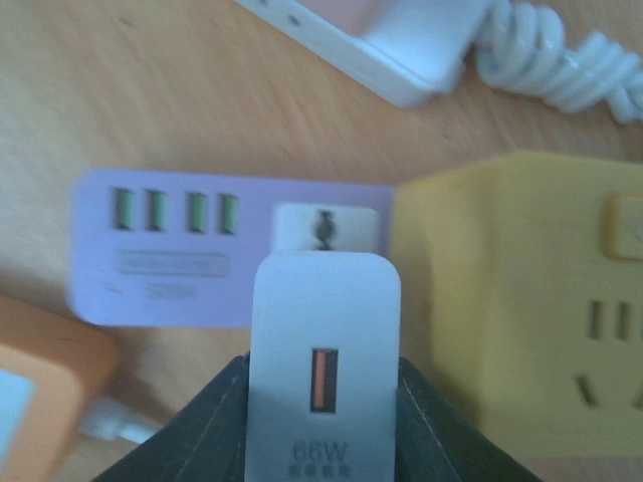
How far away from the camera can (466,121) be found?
16.4 centimetres

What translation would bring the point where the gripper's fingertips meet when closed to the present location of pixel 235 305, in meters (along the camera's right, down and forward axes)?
(-0.027, -0.012, 0.030)

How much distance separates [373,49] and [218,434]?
0.386 ft

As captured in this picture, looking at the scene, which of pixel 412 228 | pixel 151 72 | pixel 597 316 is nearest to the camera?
pixel 597 316

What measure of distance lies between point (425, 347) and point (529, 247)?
0.118 feet

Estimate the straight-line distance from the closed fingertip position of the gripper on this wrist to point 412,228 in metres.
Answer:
0.047

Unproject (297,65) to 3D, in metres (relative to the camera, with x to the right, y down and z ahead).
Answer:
(-0.008, -0.067, 0.152)

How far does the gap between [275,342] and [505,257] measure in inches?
1.84

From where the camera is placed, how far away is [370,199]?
5.09 inches

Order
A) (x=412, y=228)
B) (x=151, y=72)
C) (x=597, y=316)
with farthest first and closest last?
(x=151, y=72) > (x=412, y=228) > (x=597, y=316)

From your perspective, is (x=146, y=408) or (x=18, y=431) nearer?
(x=18, y=431)

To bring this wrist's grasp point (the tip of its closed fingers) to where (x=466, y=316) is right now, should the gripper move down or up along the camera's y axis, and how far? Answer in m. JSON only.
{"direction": "up", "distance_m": 0.018}

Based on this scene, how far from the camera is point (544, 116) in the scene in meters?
0.169

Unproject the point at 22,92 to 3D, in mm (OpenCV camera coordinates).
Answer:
(-105, -52, 139)

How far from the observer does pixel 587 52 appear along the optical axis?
0.138 metres

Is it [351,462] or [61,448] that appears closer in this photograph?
[351,462]

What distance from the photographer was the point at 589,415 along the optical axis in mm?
76

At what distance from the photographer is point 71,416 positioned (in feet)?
0.398

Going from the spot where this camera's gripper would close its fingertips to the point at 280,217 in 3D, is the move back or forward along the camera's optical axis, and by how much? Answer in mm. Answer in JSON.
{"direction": "forward", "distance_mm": 31}

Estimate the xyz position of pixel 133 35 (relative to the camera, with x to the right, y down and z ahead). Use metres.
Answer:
(-0.068, -0.074, 0.143)

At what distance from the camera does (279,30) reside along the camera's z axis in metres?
0.150

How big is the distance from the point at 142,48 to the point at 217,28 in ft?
0.094

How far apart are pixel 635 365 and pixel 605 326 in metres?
0.011

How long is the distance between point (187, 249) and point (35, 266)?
2.66 inches

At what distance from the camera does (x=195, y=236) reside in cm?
12.3

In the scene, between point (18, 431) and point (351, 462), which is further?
point (18, 431)

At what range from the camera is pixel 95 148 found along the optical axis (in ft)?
0.473
